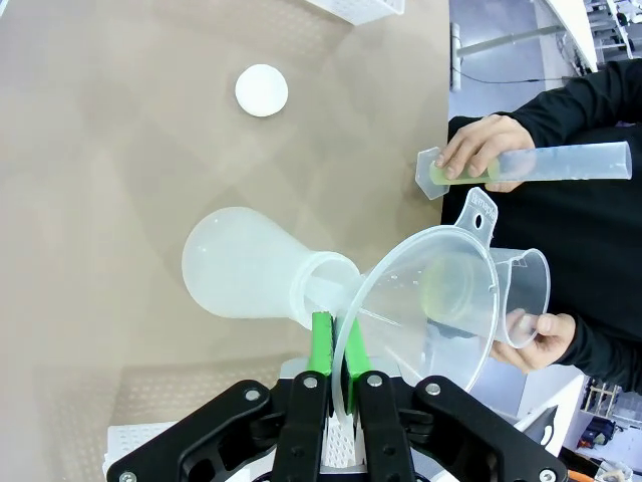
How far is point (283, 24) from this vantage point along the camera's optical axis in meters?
0.35

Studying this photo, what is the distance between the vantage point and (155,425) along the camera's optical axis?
0.992ft

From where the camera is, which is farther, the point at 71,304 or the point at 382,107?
the point at 382,107

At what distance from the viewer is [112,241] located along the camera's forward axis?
10.98 inches

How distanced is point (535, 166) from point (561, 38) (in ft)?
15.41

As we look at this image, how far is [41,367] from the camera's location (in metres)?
0.24

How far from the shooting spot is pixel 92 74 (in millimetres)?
251

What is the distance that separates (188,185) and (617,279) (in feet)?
1.74

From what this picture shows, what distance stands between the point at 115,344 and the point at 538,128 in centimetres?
53.0

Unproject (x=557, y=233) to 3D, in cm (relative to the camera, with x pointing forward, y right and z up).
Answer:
(44.2, 33.3, 1.8)

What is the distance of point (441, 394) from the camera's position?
94mm

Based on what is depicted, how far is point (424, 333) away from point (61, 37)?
1.232ft

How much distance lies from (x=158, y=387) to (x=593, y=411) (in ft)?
27.27

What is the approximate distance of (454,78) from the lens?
184.7 centimetres

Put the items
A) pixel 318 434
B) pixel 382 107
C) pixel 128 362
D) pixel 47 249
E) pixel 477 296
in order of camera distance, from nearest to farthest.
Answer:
pixel 318 434 → pixel 477 296 → pixel 47 249 → pixel 128 362 → pixel 382 107

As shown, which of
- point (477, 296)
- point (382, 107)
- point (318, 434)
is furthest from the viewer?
point (382, 107)

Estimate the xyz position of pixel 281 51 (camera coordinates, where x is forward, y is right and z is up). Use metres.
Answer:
(0.354, -0.046, 0.212)

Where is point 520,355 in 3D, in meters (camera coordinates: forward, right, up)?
(0.324, 0.203, -0.113)

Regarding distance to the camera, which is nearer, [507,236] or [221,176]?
[221,176]

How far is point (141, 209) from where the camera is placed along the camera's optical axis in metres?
0.29

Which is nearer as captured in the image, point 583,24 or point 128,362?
point 128,362

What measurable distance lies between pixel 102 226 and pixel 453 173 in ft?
1.18

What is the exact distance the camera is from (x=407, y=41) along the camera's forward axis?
0.46 m
